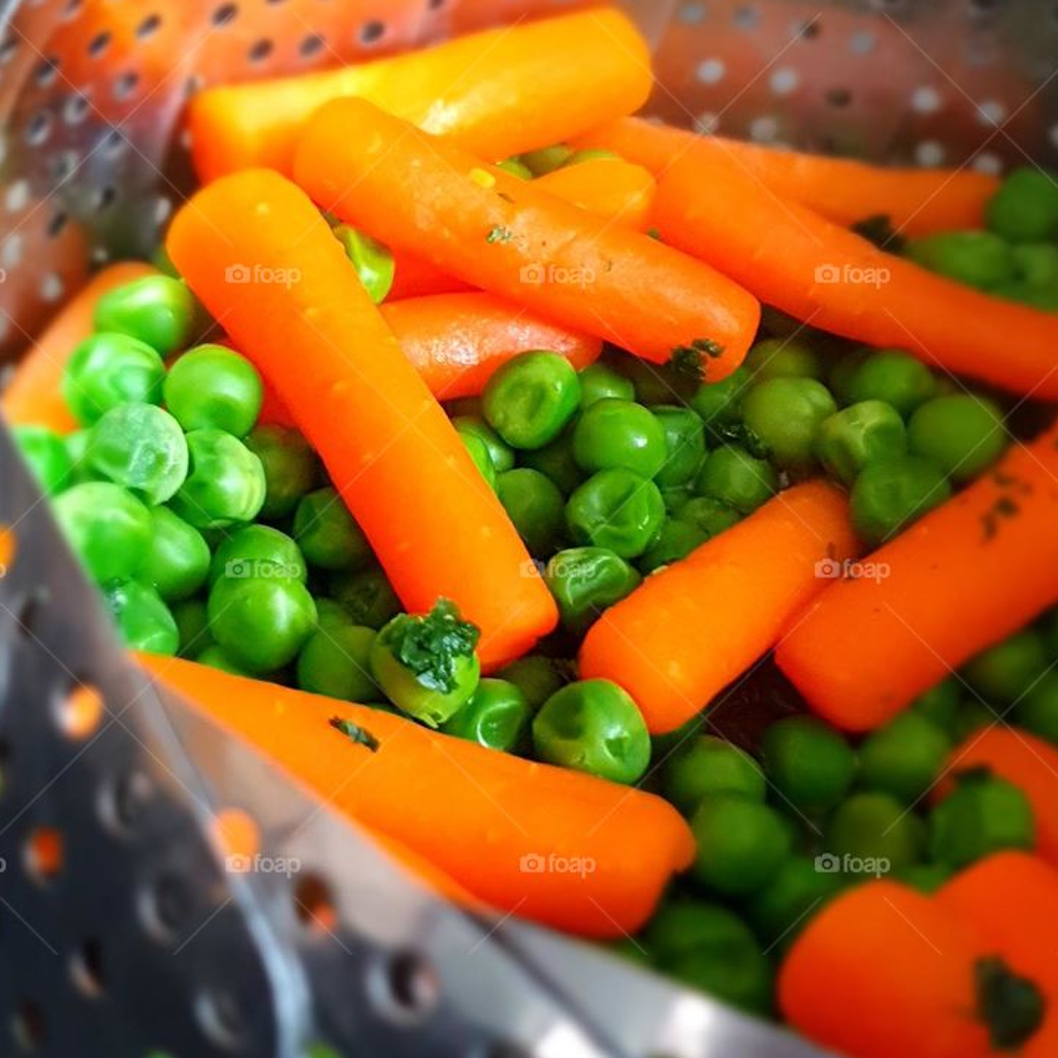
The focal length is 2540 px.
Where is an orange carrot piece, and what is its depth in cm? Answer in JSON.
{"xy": [461, 802], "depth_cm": 18.8}
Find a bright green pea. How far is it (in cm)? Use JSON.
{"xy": [594, 731], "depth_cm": 19.5}
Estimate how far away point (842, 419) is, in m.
0.215
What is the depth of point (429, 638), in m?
0.195
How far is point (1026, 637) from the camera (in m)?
0.206
